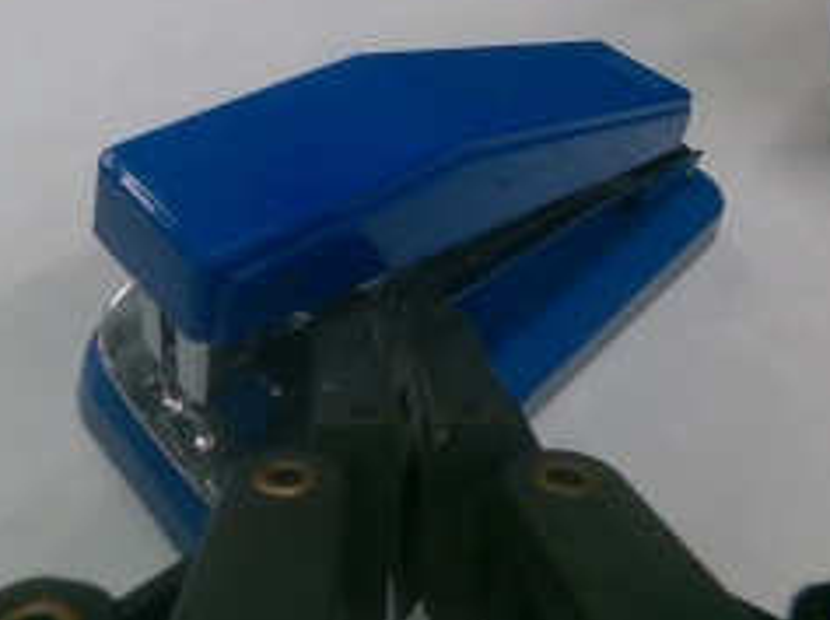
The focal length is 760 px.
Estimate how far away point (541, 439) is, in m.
0.132
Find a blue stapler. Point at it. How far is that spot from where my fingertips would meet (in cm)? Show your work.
Where the fingertips would meet: pixel (373, 362), depth: about 11.4 cm
Blue stapler: pixel (464, 176), depth: about 8.6 cm
Ahead = object depth - fingertip depth = 8.6 - 11.4 = -2.8 cm
Right of the fingertips: about 0.8 cm
Down from the fingertips: about -2.3 cm
Distance = sqrt(ahead^2 + right^2 + down^2) = sqrt((-2.8)^2 + 0.8^2 + (-2.3)^2) = 3.7 cm
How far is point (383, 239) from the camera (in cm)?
8.2
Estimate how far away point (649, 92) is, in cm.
12.2
